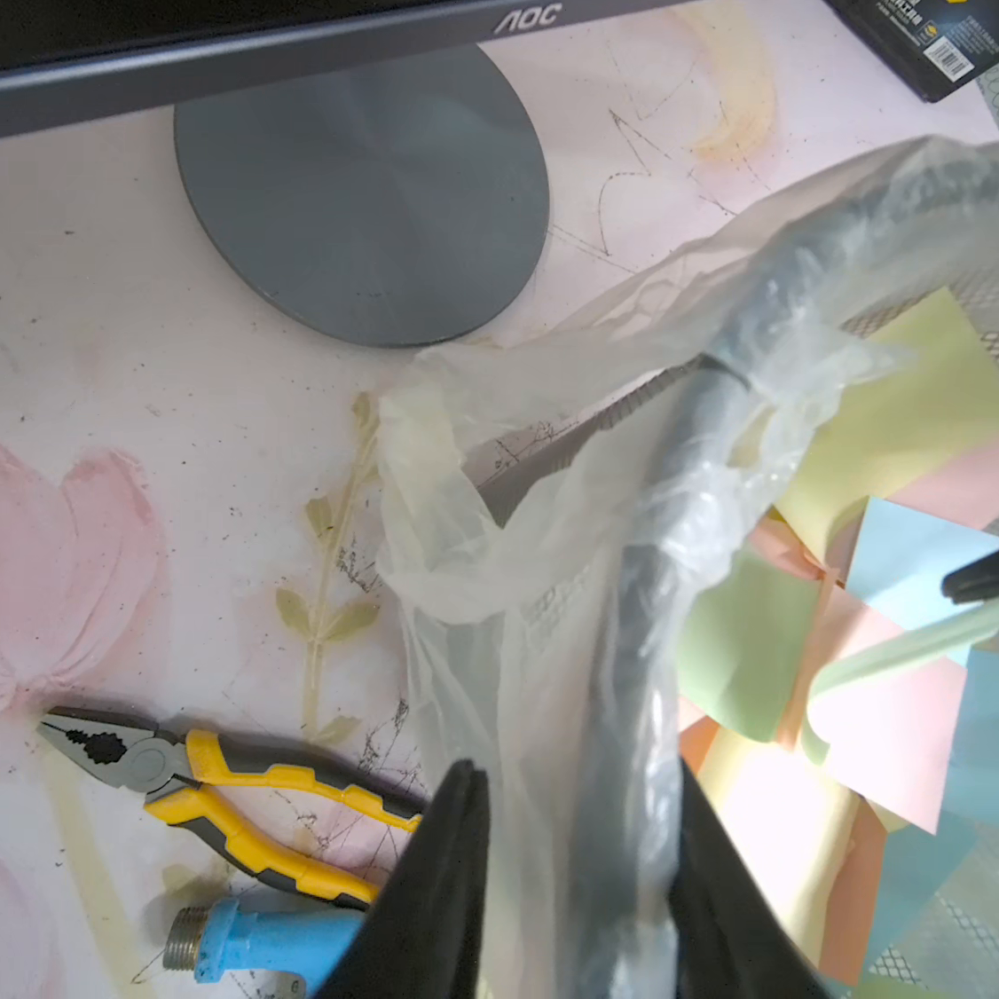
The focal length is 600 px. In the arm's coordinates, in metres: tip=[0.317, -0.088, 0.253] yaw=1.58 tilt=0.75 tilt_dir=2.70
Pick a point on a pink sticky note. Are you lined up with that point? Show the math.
Pink sticky note: pixel (971, 491)
Spot straight below the gripper: (566, 792)
Offset right in the image: about 0.153 m
Offset up in the image: about 0.057 m
Image right, in the arm's axes = (cos(yaw), sin(yaw)) = (cos(1.58), sin(1.58)) = (-0.009, 1.000)
Image up, in the arm's axes = (-sin(yaw), cos(yaw)) = (-1.000, -0.009)
Move = offset right * image right + offset up * image up = 0.153 * (-0.009, 1.000) + 0.057 * (-1.000, -0.009) = (-0.058, 0.152) m
Target = tip + move = (0.317, -0.088) + (-0.058, 0.152) = (0.259, 0.064) m
Length of the move = sqrt((-0.058)^2 + 0.152^2) = 0.163 m
Lined up (within 0.02 m)? 0.163 >= 0.02, so no
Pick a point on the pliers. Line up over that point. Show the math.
Pliers: pixel (137, 757)
Spot straight below the gripper: (566, 792)
Offset right in the image: about -0.106 m
Offset up in the image: about -0.036 m, after correcting for the viewing angle (in raw pixels, the point is above the landing spot)
Image right, in the arm's axes = (cos(yaw), sin(yaw)) = (cos(1.58), sin(1.58)) = (-0.009, 1.000)
Image up, in the arm's axes = (-sin(yaw), cos(yaw)) = (-1.000, -0.009)
Move = offset right * image right + offset up * image up = -0.106 * (-0.009, 1.000) + (-0.036) * (-1.000, -0.009) = (0.037, -0.106) m
Target = tip + move = (0.317, -0.088) + (0.037, -0.106) = (0.354, -0.194) m
Length of the move = sqrt(0.037^2 + (-0.106)^2) = 0.112 m
Lined up already (within 0.02 m)? 0.112 >= 0.02, so no
